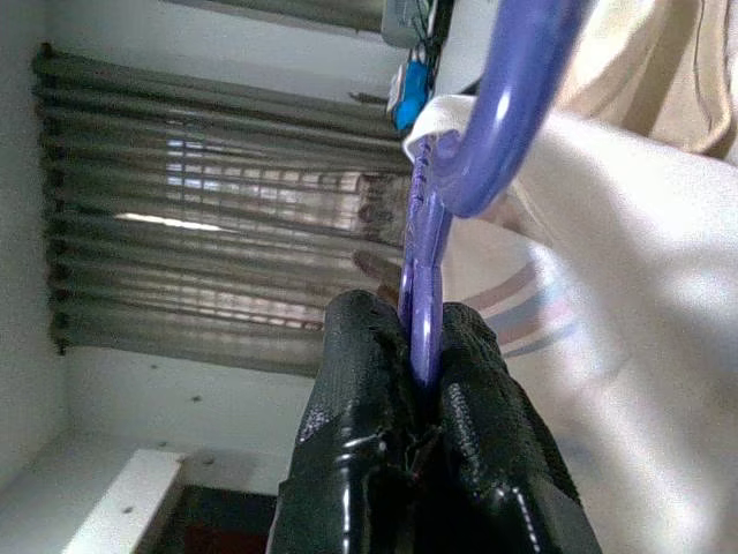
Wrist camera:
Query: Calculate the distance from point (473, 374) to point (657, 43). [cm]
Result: Roughly 21 cm in a straight line.
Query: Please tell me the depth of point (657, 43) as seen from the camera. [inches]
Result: 8 in, roughly.
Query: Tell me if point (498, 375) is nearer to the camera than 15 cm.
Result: yes
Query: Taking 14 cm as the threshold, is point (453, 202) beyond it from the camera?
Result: no
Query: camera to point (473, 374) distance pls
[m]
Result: Somewhere near 0.07 m.
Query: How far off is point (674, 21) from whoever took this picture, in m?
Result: 0.19 m or so.
